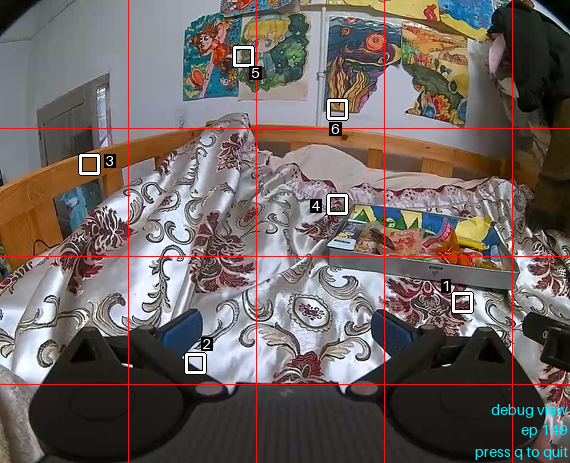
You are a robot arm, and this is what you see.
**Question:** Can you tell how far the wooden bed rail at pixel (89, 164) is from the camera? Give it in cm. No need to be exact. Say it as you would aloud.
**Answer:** thirty-seven centimetres

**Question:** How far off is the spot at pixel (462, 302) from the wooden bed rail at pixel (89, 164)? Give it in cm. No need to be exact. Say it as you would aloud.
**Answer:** seventy centimetres

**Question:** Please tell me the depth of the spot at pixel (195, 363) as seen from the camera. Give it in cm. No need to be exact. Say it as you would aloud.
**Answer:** twenty-four centimetres

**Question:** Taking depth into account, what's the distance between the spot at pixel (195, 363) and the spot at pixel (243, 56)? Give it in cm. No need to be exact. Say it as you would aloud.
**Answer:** ninety-eight centimetres

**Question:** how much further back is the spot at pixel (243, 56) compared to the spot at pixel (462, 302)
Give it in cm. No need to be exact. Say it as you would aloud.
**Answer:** forty-two centimetres

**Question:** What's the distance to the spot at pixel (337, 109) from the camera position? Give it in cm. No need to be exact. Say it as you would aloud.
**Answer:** eighty-one centimetres

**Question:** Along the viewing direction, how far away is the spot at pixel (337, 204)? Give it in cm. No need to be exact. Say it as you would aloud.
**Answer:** sixty-three centimetres

